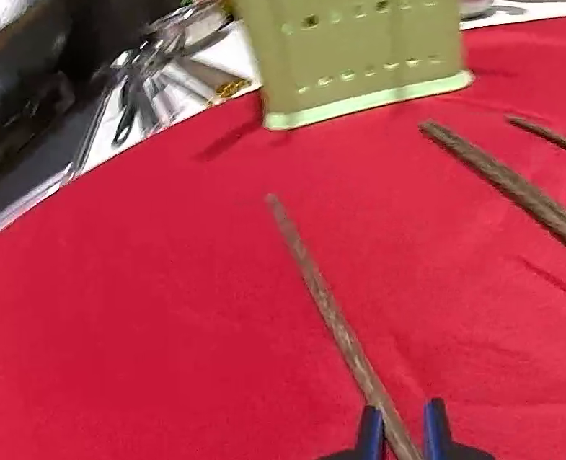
Q: Which one is more distant from the lens: point (186, 116) or point (544, 306)?
A: point (186, 116)
Q: Next: point (166, 319) or point (71, 193), which is closer to the camera?
A: point (166, 319)
Q: Estimate the distance from the camera to point (91, 177). Report lengths in millimeters. A rough figure will do. Number only.
A: 334
Q: depth of point (380, 206)
Report lengths in millimeters. A rough figure will do. Number only.
A: 197
Q: Estimate how far from the lens point (331, 115) is. Report lengths in millimeters. A rough figure will do. Number only.
A: 275
